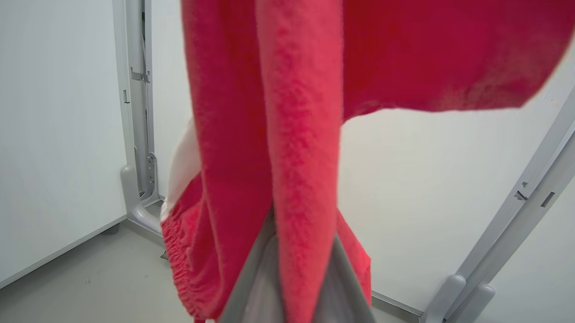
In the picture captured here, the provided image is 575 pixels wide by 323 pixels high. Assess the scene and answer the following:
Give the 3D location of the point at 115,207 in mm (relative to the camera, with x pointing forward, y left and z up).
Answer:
(724, 541, -143)

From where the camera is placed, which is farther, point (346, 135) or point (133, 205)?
point (133, 205)

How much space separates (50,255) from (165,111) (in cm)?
50.9

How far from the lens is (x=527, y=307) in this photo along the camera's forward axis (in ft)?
1.680

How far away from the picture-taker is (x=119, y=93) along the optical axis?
648 millimetres

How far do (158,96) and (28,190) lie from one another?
418 mm

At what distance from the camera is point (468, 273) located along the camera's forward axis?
548 mm

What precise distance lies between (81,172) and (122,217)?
0.718ft

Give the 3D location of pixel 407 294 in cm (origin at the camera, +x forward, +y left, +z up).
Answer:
(62.3, -34.1, -37.6)

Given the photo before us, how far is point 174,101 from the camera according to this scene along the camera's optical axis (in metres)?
0.750

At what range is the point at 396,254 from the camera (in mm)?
606

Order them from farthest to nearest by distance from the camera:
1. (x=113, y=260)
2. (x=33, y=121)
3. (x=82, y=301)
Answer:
(x=113, y=260) > (x=82, y=301) > (x=33, y=121)

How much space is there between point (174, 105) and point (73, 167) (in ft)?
1.038

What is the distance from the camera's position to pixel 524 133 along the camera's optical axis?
0.443 m

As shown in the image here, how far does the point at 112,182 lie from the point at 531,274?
1.129 m

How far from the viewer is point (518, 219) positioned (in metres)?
0.483

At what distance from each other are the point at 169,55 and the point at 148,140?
0.306 meters

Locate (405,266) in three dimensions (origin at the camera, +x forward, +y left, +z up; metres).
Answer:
(0.605, -0.318, -0.284)

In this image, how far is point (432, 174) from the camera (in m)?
0.527

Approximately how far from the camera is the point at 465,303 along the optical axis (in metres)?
0.560

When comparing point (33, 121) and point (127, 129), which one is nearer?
point (33, 121)

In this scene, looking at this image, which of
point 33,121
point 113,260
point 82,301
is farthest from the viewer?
point 113,260
